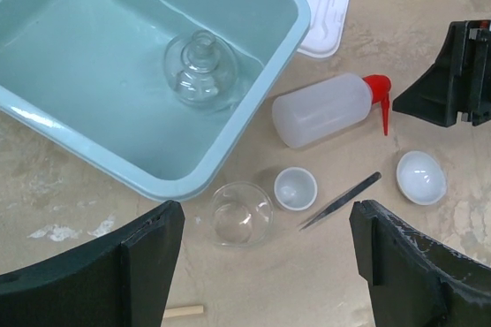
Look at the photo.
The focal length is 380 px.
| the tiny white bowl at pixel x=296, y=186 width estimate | 1.7 inches. |
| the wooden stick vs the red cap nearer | The wooden stick. |
